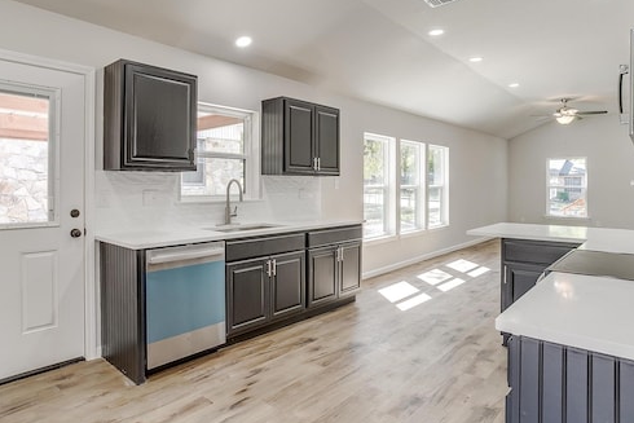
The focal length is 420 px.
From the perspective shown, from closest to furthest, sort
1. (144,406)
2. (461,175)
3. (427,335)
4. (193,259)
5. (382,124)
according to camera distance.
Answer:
(144,406) → (193,259) → (427,335) → (382,124) → (461,175)

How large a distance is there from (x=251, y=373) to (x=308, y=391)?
46 centimetres

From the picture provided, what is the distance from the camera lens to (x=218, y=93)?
3775mm

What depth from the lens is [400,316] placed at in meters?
4.14

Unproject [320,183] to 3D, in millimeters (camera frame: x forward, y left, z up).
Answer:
(4873, -35, 338)

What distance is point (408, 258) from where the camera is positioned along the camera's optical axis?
21.8 ft

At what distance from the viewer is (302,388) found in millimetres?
2700

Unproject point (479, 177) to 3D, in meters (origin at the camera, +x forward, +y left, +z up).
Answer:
(9.02, -3.46, 0.73)

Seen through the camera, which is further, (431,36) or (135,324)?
(431,36)

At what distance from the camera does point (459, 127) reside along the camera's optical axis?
8225 mm

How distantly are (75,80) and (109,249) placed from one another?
48.1 inches

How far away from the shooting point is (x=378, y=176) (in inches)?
240

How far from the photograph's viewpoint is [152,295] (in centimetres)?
277

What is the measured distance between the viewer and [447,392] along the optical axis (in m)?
2.67

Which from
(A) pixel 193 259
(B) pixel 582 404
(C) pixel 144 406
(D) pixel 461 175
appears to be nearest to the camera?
(B) pixel 582 404

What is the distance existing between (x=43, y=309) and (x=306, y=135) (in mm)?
2613

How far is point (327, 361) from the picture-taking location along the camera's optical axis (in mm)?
3106

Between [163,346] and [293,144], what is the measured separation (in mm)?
2107

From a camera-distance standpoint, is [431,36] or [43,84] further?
[431,36]

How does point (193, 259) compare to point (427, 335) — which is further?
point (427, 335)

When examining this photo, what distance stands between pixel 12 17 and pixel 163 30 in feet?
3.18

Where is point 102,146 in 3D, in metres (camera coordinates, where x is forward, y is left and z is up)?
(3.03, 1.58, 0.48)

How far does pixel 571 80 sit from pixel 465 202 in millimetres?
3044
